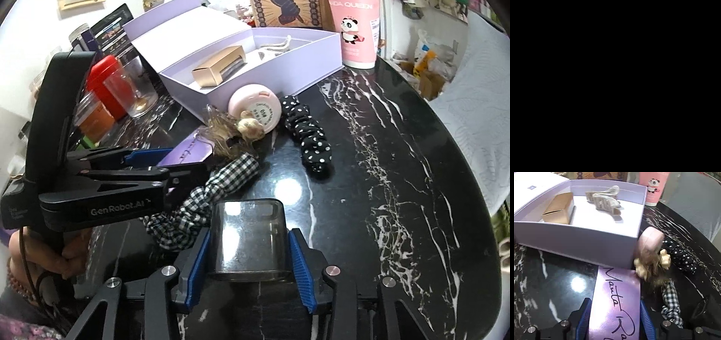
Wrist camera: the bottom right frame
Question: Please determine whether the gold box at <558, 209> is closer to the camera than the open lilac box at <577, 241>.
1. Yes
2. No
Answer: 2.

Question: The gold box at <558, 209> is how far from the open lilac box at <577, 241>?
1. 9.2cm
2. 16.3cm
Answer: 1.

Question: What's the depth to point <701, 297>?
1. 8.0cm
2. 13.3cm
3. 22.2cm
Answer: 2.

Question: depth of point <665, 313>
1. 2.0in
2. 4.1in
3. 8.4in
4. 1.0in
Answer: 2.

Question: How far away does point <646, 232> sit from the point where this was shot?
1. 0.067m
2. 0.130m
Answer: 2.

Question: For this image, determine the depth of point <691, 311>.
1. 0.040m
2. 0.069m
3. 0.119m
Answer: 3.

